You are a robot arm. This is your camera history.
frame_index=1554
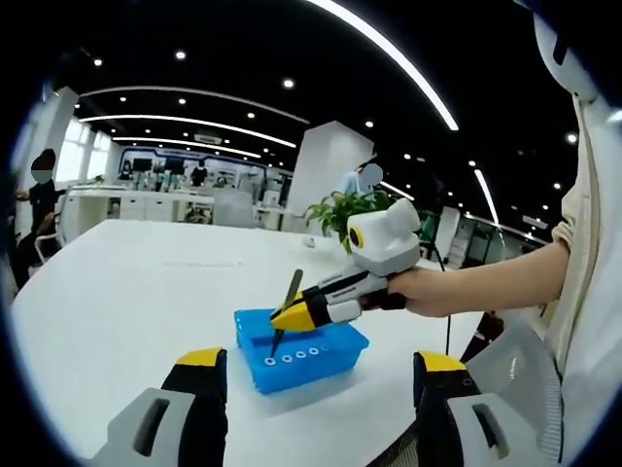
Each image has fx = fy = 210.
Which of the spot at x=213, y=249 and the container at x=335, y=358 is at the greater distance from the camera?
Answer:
the spot at x=213, y=249
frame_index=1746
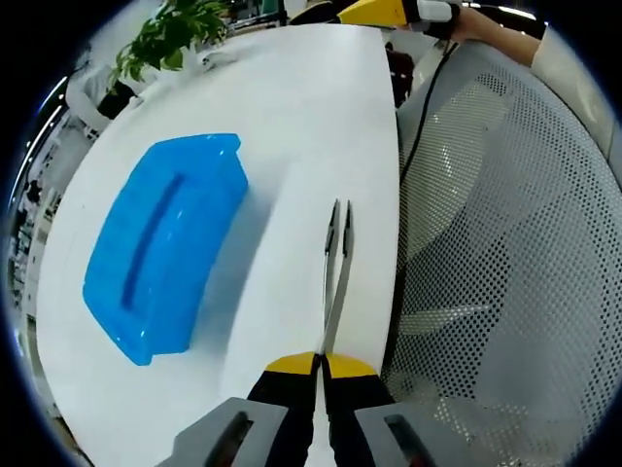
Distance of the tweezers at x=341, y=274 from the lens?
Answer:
roughly 140mm
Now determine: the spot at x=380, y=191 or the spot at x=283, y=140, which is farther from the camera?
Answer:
the spot at x=283, y=140
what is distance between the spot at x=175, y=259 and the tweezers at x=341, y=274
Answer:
roughly 108mm
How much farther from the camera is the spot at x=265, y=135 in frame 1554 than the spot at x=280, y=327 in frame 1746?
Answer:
4151mm
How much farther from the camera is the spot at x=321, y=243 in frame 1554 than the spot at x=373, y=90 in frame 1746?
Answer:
966mm
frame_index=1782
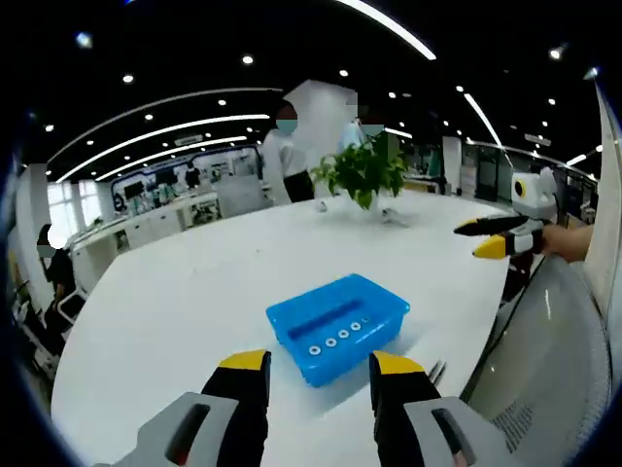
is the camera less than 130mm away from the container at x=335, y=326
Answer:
nope
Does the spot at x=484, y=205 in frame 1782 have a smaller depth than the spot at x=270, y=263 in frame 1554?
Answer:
nope
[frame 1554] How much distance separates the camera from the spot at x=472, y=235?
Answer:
roughly 4473mm
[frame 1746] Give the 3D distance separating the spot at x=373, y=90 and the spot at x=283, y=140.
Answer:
roughly 182mm
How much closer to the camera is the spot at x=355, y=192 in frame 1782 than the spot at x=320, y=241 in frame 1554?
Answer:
514mm
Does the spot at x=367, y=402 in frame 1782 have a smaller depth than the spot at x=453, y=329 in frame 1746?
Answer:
nope
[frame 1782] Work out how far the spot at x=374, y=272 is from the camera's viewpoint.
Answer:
roughly 447mm
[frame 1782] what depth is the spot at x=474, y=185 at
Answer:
roughly 3970mm
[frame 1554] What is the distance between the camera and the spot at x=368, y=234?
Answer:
roughly 208mm
